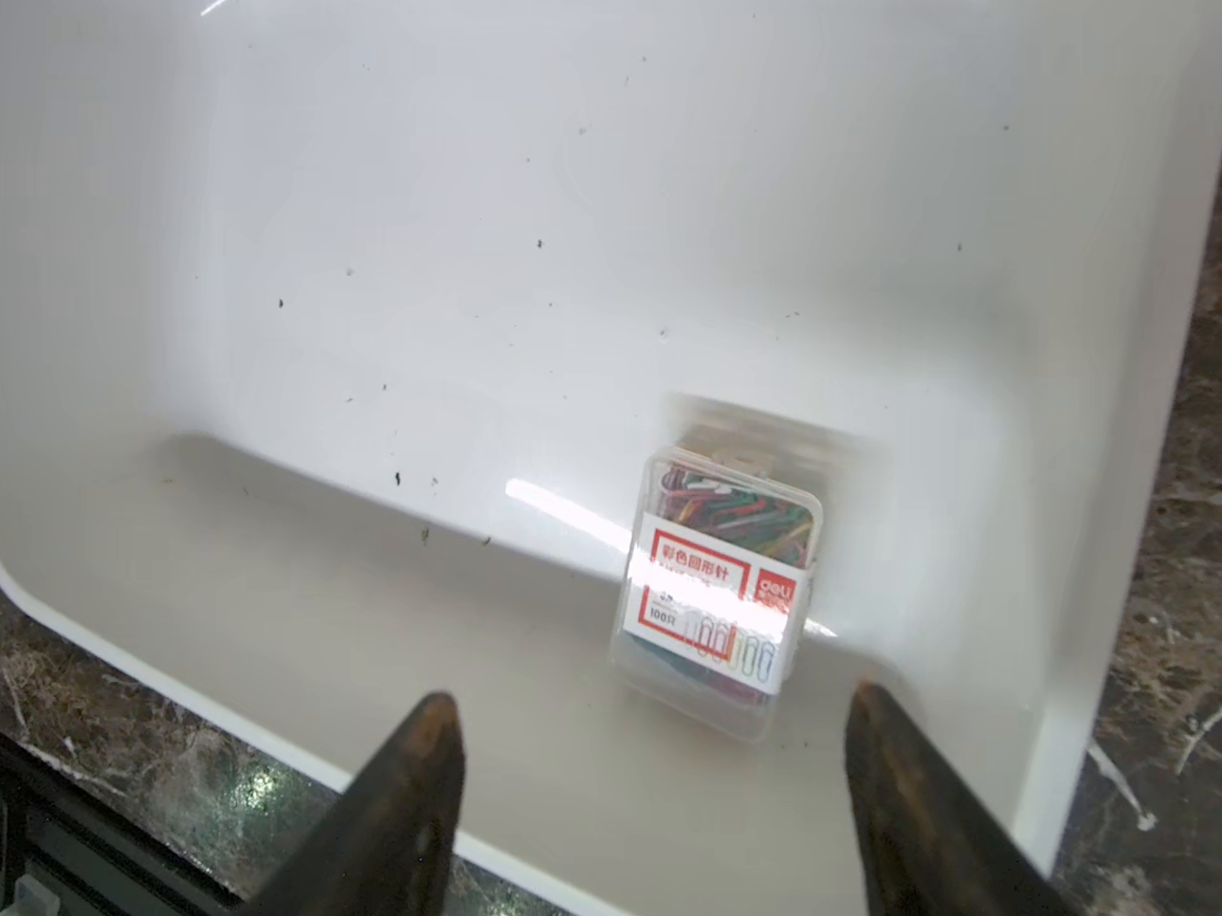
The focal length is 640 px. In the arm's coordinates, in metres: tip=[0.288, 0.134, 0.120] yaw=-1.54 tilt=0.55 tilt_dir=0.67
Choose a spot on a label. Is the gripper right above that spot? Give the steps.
Label: pixel (707, 605)
Going straight down, the gripper lands at: (761, 561)
Gap right in the picture ≈ -0.014 m
Gap up in the picture ≈ -0.014 m
Picture right, in the arm's axes = (cos(yaw), sin(yaw)) = (cos(-1.54), sin(-1.54)) = (0.031, -1.000)
Picture up, in the arm's axes = (-sin(yaw), cos(yaw)) = (1.000, 0.031)
Move = gap right * picture right + gap up * picture up = -0.014 * (0.031, -1.000) + (-0.014) * (1.000, 0.031) = (-0.014, 0.014) m
Goal = tip + move = (0.288, 0.134) + (-0.014, 0.014) = (0.274, 0.148) m
Distance to move = sqrt((-0.014)^2 + 0.014^2) = 0.01980 m
Lined up (within 0.02 m)? 0.01980 < 0.02, so yes
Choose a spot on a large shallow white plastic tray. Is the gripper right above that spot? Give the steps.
Large shallow white plastic tray: pixel (486, 131)
Going straight down, the gripper lands at: (761, 561)
Gap right in the picture ≈ -0.098 m
Gap up in the picture ≈ 0.123 m
Picture right, in the arm's axes = (cos(yaw), sin(yaw)) = (cos(-1.54), sin(-1.54)) = (0.031, -1.000)
Picture up, in the arm's axes = (-sin(yaw), cos(yaw)) = (1.000, 0.031)
Move = gap right * picture right + gap up * picture up = -0.098 * (0.031, -1.000) + 0.123 * (1.000, 0.031) = (0.120, 0.102) m
Goal = tip + move = (0.288, 0.134) + (0.120, 0.102) = (0.408, 0.236) m
Distance to move = sqrt(0.120^2 + 0.102^2) = 0.157 m
Lined up (within 0.02 m)? 0.157 >= 0.02, so no
